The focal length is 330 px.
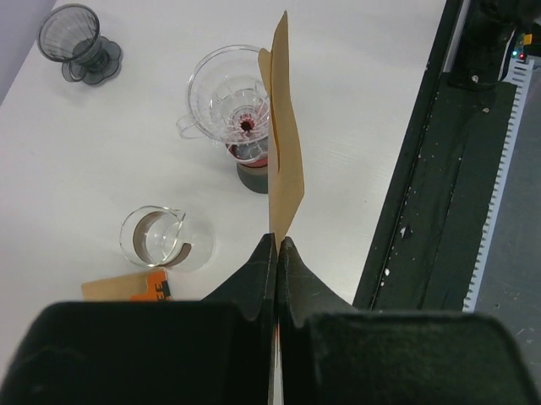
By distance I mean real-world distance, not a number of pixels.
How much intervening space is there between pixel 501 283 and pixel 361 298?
0.194 meters

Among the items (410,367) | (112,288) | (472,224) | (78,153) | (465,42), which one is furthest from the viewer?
(78,153)

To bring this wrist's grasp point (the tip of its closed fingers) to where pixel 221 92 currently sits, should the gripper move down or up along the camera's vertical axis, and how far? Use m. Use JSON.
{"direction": "up", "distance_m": 0.141}

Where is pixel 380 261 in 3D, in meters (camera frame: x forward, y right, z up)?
(0.481, 0.155, -0.085)

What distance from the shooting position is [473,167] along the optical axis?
48.9 cm

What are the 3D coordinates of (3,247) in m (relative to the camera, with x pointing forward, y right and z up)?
(0.545, -0.453, -0.075)

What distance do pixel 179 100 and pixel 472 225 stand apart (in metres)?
0.505

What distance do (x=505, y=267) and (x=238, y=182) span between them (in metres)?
0.406

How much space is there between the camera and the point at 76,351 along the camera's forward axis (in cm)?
3.1

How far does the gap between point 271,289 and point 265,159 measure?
321mm

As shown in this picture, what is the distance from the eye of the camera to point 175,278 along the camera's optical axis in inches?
19.93

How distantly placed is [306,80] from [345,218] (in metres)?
0.241

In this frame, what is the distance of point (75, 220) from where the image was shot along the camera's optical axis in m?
0.543

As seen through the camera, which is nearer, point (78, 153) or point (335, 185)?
point (335, 185)

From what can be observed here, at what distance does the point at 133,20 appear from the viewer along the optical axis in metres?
0.612

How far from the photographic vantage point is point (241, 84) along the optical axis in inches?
14.31

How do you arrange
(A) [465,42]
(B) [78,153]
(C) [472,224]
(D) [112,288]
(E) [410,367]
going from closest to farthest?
(E) [410,367], (D) [112,288], (C) [472,224], (A) [465,42], (B) [78,153]

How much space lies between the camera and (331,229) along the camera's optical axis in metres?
0.497

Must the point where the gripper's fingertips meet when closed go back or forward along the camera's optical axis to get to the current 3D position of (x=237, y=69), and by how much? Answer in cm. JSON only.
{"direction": "forward", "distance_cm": 19.7}

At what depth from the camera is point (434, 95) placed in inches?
20.70

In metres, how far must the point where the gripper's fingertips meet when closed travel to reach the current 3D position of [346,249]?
0.360

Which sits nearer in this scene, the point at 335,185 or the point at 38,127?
the point at 335,185

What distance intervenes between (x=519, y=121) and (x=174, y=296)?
59.0cm

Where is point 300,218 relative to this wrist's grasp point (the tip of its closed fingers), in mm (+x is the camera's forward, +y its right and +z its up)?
(356, 38, -4)

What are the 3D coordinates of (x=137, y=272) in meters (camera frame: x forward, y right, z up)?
(0.515, -0.215, -0.108)

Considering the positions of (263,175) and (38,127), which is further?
(38,127)

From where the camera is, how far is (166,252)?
1.322 feet
